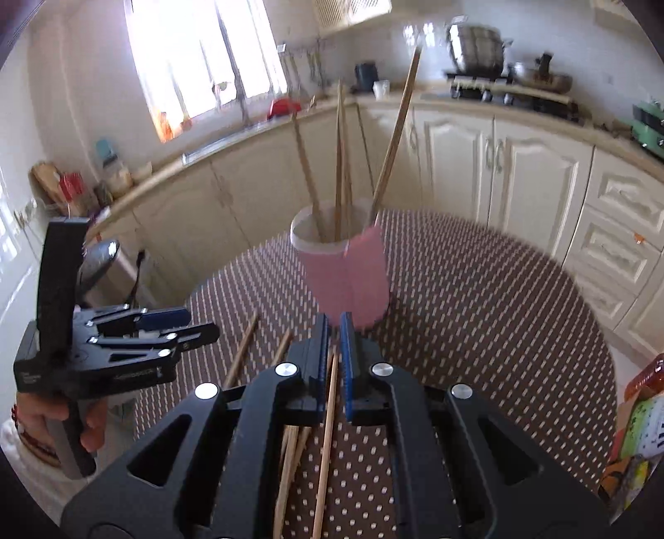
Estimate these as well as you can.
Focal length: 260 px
The scene depth at the round brown dotted table at column 477, row 311 is 9.2 inches.
Taking depth into account, the pink cup at column 353, row 282 and the round brown dotted table at column 477, row 311 are 5.6 inches apart.
The range from the camera to the point at column 387, row 138 is 49.4 inches.
